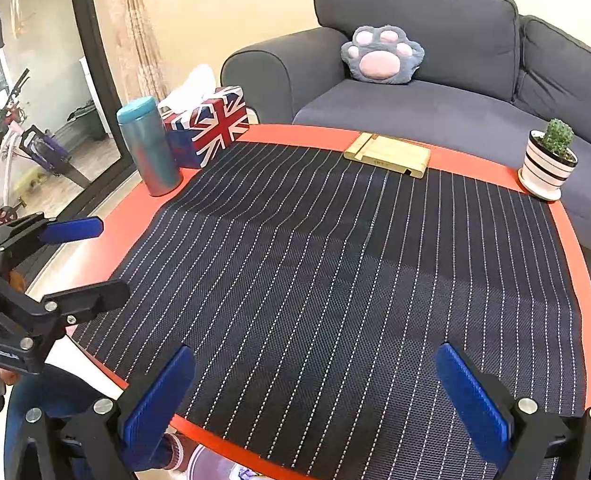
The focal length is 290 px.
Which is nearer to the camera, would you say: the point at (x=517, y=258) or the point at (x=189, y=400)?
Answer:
The point at (x=189, y=400) is in front.
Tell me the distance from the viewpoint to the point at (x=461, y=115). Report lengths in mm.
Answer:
It's about 662mm away.
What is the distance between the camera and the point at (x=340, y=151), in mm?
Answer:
About 469mm from the camera.
